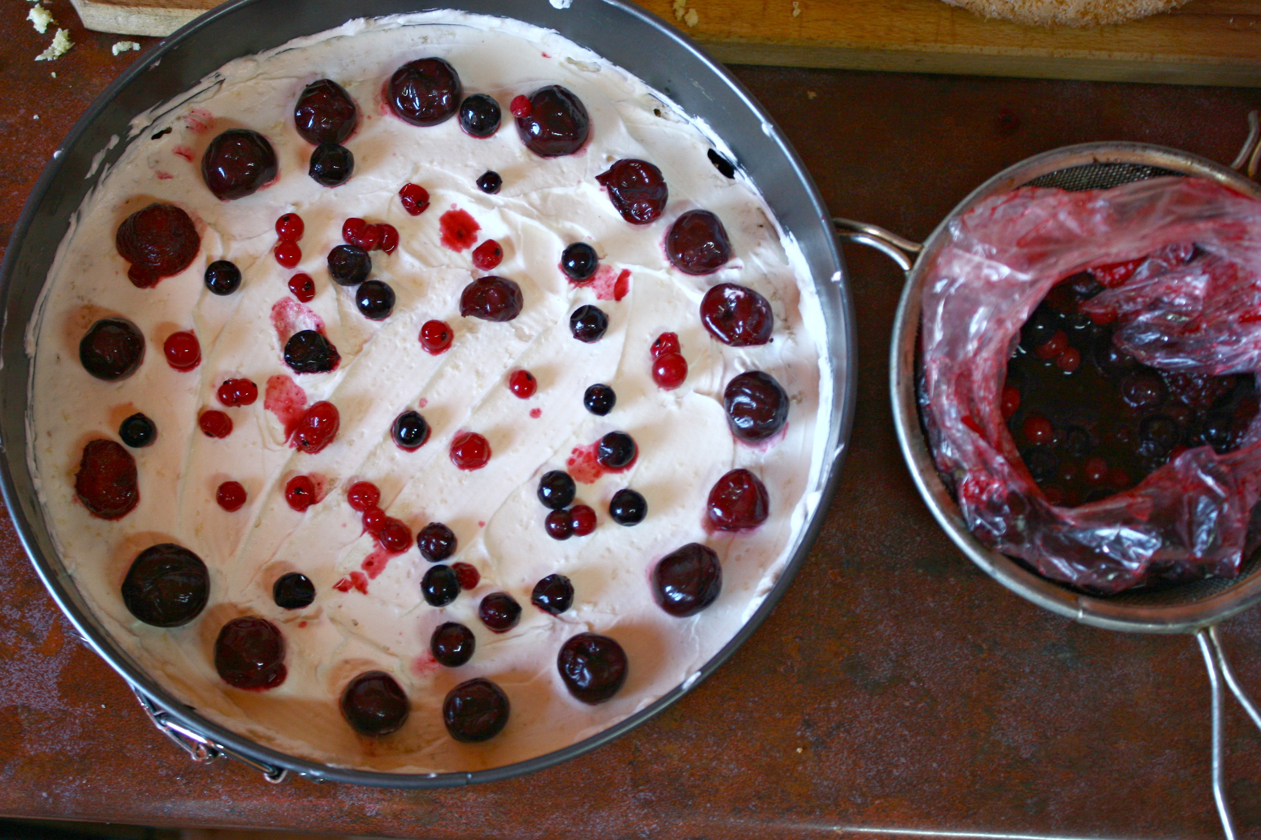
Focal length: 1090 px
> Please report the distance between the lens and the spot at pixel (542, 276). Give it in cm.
Looks like 34.2 cm.
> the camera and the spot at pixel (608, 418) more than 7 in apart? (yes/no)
yes
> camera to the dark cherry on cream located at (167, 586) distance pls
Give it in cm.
It's about 31.6 cm away.
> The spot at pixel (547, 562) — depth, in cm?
Roughly 33.6 cm.
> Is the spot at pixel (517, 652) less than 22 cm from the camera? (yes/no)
no
